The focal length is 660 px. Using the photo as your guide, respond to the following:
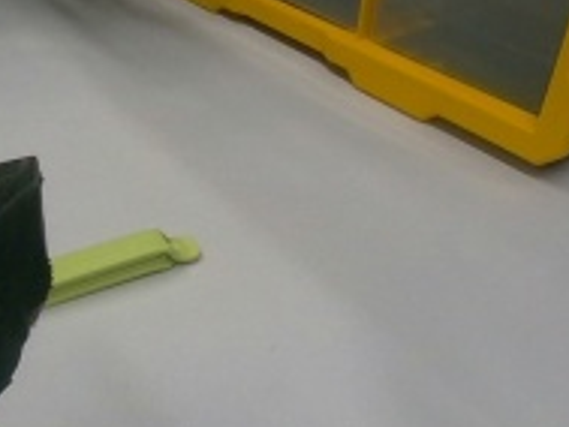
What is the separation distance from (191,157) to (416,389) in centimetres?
15.3

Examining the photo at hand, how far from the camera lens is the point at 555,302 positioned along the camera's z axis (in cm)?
25.0

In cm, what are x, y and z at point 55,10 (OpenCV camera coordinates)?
(-16.2, -14.3, 44.4)

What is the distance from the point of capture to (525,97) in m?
0.316

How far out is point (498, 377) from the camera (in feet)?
0.720

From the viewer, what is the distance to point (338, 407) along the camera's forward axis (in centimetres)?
20.5

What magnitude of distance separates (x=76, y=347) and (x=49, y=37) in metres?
0.261

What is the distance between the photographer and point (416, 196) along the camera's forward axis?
29.7cm

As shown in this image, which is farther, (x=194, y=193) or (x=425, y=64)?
(x=425, y=64)

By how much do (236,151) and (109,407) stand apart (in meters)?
0.150

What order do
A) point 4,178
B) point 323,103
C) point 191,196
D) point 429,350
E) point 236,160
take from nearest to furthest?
point 4,178
point 429,350
point 191,196
point 236,160
point 323,103

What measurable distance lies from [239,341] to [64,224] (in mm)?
92

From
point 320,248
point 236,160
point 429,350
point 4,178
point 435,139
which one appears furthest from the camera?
point 435,139

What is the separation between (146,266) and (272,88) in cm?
16.7

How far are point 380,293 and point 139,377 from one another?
9.3 cm

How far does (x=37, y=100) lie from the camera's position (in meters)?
0.339

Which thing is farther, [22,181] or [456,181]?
[456,181]

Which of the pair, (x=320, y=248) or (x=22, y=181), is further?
(x=320, y=248)

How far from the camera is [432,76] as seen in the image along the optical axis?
0.345 metres

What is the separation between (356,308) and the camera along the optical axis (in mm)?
239

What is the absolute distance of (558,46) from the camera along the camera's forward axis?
29.3 centimetres

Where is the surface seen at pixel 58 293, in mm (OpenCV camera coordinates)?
(-78, 27, 226)

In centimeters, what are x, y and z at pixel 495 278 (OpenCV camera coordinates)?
(8.1, 2.4, 25.8)
